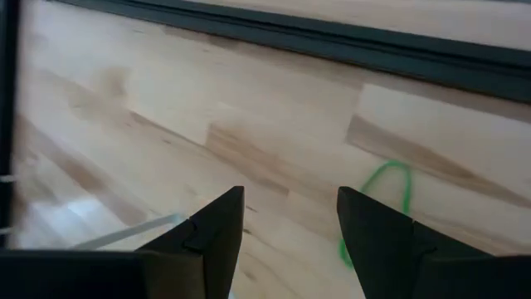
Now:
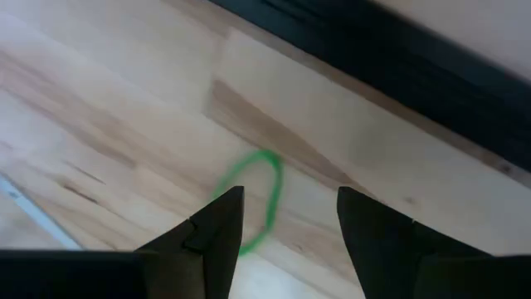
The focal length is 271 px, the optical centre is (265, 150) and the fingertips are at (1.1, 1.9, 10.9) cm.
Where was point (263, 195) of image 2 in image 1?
[395, 201]
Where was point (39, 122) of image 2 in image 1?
[222, 169]
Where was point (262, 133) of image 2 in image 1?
[390, 148]
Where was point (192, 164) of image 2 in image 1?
[334, 182]
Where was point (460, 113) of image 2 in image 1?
out of view
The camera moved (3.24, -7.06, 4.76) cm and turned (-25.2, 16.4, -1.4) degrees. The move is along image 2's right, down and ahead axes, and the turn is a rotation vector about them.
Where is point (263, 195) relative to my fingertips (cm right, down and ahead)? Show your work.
Same point in image 1: (395, 201)
Lens distortion: small
Corrected for the turn = (395, 201) rotated by (25.2, -16.4, 1.4) degrees = (309, 82)
Parallax in y = 82 - 195 = -113 px
Pixels from centre = 82 - 150 = -68 px
Depth = (focal length × move down - pixels from centre × move ahead) / parallax = (271 × (-7.06) - (-68) × 4.76) / (-113) = (-1913.26 - (-323.68)) / (-113) = -1589.58 / (-113) = 14.1 cm
Right of the camera = (x - centre x) × depth / focal length = (263 - 265) × 14.1 / 271 = -0.1 cm
Down from the camera = (y - centre y) × depth / focal length = (195 - 150) × 14.1 / 271 = 2.3 cm
From the fingertips = (right, down, depth) - fingertips = (-0.1, 2.3, 14.1) - (1.1, 1.9, 10.9) = (-1.2, 0.4, 3.2) cm
If I closed now, would that point be between the fingertips? no
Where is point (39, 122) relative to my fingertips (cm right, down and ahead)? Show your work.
Same point in image 1: (222, 169)
Lens distortion: small
Corrected for the turn = (222, 169) rotated by (25.2, -16.4, 1.4) degrees = (129, 37)
Parallax in x = 129 - 39 = 90 px
Pixels from centre = 129 - 265 = -136 px
Depth = (focal length × move right - pixels from centre × move ahead) / parallax = (271 × 3.24 - (-136) × 4.76) / 90 = (878.04 - (-647.36)) / 90 = 1525.4 / 90 = 16.9 cm
Right of the camera = (x - centre x) × depth / focal length = (39 - 265) × 16.9 / 271 = -14.1 cm
Down from the camera = (y - centre y) × depth / focal length = (122 - 150) × 16.9 / 271 = -1.7 cm
From the fingertips = (right, down, depth) - fingertips = (-14.1, -1.7, 16.9) - (1.1, 1.9, 10.9) = (-15.2, -3.6, 6.0) cm
If I closed now, would that point be between the fingertips? no
